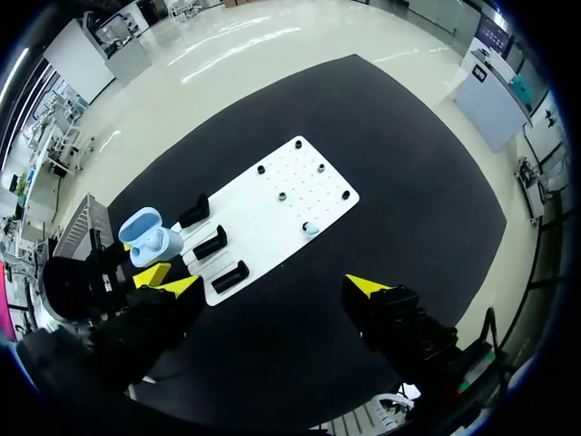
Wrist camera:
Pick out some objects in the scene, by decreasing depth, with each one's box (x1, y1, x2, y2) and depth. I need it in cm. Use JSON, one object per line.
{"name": "white pegboard", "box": [172, 136, 359, 306], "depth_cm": 29.7}
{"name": "black plastic holder", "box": [178, 193, 210, 229], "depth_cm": 28.4}
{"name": "black plastic holder", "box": [192, 225, 228, 261], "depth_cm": 27.1}
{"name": "light blue plastic piece", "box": [304, 223, 320, 235], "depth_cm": 25.5}
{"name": "black plastic holder", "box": [212, 261, 250, 293], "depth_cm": 25.2}
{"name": "light blue plastic piece", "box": [118, 207, 183, 268], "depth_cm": 12.9}

